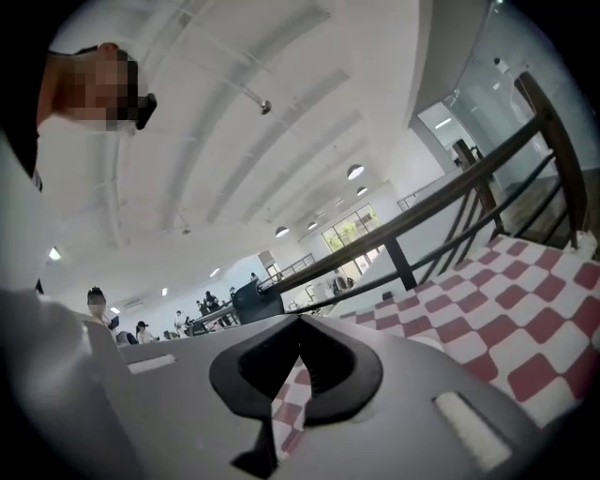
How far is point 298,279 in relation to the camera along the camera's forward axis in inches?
30.89

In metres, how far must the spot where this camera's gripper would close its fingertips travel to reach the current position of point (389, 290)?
2.16

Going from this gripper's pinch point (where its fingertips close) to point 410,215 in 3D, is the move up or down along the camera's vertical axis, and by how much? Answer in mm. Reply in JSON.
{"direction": "up", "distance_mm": 170}

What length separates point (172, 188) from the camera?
2.23 m

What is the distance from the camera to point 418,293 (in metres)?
0.44

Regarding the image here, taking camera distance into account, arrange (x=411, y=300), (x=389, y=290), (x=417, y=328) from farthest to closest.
(x=389, y=290) > (x=411, y=300) > (x=417, y=328)

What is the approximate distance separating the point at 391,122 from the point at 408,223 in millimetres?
3453

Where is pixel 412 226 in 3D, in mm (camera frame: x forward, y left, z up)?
(512, -471, 71)

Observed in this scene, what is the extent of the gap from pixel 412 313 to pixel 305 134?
385.2 cm

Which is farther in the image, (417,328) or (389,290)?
(389,290)

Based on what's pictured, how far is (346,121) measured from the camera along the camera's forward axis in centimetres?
293.2

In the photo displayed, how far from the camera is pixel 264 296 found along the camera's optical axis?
825 mm

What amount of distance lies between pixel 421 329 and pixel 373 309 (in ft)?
0.81

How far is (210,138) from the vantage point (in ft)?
6.35

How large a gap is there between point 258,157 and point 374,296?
3.62 meters

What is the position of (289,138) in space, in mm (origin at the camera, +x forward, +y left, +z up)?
(2853, 278, 2438)

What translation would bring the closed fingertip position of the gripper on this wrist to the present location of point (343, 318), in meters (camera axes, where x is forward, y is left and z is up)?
(0.505, -0.207, -0.303)

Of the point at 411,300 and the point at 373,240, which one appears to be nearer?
the point at 411,300

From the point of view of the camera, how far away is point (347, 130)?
10.597 feet

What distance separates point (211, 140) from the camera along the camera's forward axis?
6.493 feet

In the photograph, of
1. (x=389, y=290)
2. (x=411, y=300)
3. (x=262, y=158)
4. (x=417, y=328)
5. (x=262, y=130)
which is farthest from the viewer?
(x=262, y=158)

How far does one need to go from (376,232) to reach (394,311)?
1.085ft

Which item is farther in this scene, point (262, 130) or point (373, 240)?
point (262, 130)

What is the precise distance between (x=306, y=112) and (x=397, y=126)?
1991mm

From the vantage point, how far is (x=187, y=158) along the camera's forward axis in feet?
6.39

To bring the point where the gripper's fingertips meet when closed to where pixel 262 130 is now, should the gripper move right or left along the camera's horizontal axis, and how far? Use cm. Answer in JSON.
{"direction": "left", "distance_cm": 79.2}

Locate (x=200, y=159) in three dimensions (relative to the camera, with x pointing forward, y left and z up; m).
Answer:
(2.167, 1.951, 1.610)
